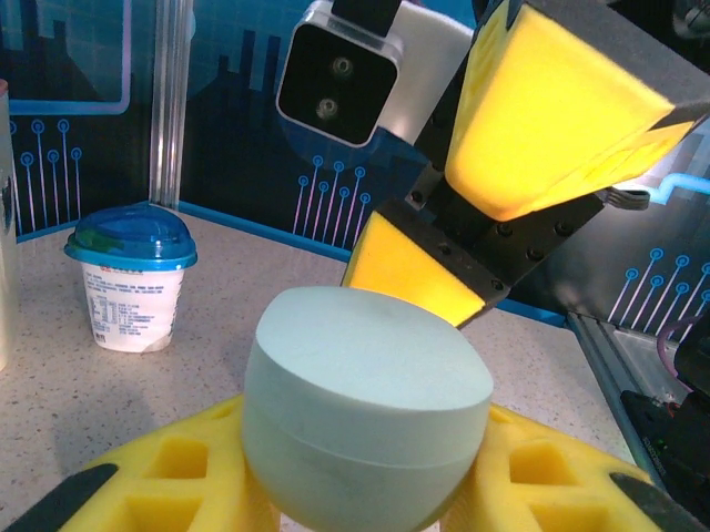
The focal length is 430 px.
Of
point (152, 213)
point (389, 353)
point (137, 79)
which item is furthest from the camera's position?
point (137, 79)

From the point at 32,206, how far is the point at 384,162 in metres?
0.496

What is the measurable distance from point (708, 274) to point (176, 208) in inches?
34.19

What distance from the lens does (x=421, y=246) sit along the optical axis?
6.79 inches

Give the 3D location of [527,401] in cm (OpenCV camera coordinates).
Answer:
(17.7, 14.0, 44.0)

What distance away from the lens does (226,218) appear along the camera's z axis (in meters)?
0.778

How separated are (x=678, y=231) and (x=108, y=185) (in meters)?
0.861

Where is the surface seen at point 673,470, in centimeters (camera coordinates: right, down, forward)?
(28.2, 18.1, 37.7)

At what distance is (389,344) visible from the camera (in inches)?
2.72

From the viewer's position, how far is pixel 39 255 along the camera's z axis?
498 millimetres

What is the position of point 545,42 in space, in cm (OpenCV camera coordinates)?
(3.5, -4.0, 7.8)

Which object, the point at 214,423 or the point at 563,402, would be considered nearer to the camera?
the point at 214,423

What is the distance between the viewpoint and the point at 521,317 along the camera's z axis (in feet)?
2.070

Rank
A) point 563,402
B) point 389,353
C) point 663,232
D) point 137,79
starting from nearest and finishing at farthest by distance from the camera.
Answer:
point 389,353 → point 563,402 → point 663,232 → point 137,79

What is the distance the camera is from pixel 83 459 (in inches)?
10.90

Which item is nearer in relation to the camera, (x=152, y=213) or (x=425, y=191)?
(x=425, y=191)

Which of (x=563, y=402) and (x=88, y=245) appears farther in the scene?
(x=563, y=402)

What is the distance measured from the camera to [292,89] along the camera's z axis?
0.559 feet

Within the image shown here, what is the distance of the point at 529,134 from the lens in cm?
7.9

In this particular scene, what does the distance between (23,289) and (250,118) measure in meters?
0.426

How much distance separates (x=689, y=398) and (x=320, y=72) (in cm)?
42.3

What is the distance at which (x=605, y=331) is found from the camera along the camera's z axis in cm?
64.3

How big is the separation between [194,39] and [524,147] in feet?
2.508
